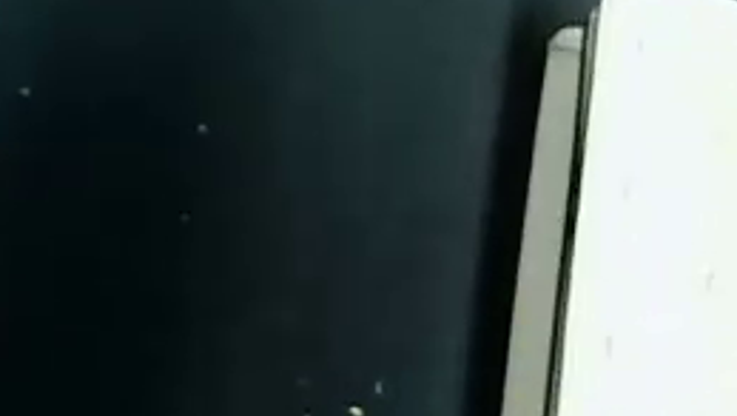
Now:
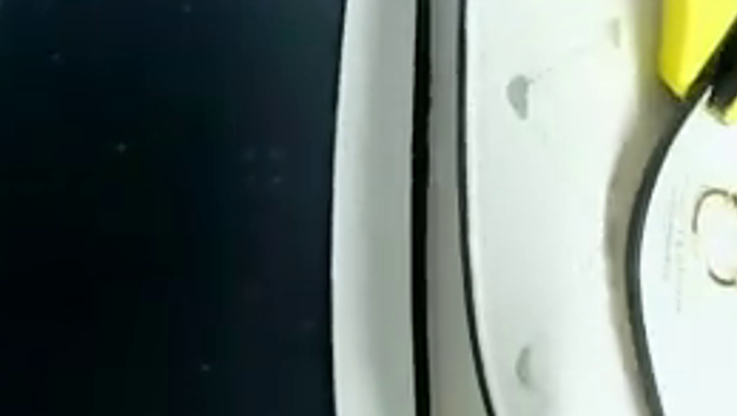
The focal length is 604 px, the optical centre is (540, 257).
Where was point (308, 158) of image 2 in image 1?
[512, 212]
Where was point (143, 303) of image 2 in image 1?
[420, 301]
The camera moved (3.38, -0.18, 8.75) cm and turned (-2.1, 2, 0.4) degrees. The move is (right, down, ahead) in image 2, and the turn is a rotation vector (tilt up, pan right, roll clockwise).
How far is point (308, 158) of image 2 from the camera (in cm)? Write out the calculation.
Same point in image 1: (512, 212)
Lens distortion: too large to triangulate
Estimated depth ~ 12.5 cm
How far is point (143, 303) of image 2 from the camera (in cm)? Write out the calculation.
Same point in image 1: (420, 301)
Lens distortion: too large to triangulate
Estimated depth ~ 10.1 cm
